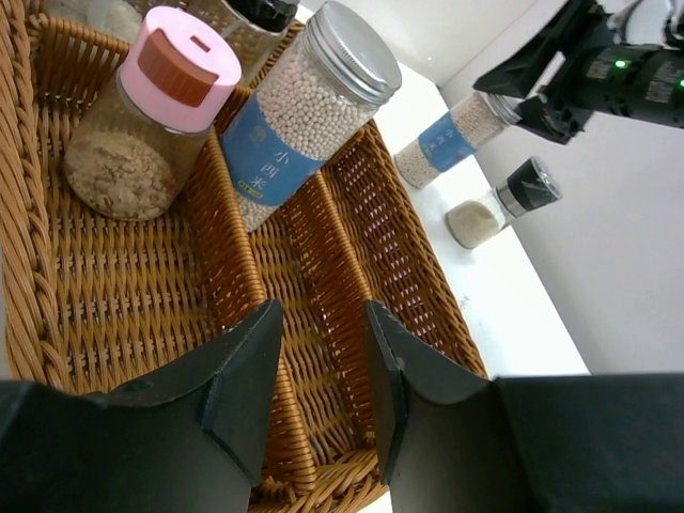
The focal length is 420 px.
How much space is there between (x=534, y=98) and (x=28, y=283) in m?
0.487

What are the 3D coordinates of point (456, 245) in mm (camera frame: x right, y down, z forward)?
(162, -23, 552)

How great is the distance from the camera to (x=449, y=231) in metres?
0.556

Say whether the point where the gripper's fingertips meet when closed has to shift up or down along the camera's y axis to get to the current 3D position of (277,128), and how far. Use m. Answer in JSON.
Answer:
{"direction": "up", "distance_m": 0.090}

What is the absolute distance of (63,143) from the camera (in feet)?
0.802

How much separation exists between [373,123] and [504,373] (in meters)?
0.315

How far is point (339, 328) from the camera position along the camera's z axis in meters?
0.294

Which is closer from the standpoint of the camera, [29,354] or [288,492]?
[29,354]

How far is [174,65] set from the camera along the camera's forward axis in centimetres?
17.9

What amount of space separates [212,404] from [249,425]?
3.2 centimetres

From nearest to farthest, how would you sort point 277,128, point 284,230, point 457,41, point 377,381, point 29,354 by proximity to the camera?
point 377,381, point 29,354, point 277,128, point 284,230, point 457,41

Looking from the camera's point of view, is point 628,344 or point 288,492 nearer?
point 288,492

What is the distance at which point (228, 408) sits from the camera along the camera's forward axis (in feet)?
0.267

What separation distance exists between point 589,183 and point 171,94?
2.388ft

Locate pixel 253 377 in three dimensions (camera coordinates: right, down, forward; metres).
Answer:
(-0.020, 0.029, 0.105)

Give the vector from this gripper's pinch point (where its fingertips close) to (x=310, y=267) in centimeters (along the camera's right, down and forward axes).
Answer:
(-1.3, -1.3, 16.6)

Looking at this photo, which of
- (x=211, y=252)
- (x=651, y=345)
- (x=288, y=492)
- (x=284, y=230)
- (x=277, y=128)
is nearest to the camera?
(x=288, y=492)

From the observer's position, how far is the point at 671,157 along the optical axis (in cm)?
62.8

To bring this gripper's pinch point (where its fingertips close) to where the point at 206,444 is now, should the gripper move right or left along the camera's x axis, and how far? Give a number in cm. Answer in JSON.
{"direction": "left", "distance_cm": 1.6}

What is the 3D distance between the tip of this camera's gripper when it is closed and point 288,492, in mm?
99

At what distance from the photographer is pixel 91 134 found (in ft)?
0.695

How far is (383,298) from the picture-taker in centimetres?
37.2

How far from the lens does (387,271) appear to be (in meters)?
0.378

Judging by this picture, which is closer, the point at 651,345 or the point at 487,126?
the point at 487,126

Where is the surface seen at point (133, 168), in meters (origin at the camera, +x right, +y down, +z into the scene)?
(-0.106, -0.049, 0.218)

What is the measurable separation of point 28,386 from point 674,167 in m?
0.818

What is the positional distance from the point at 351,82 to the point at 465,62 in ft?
2.542
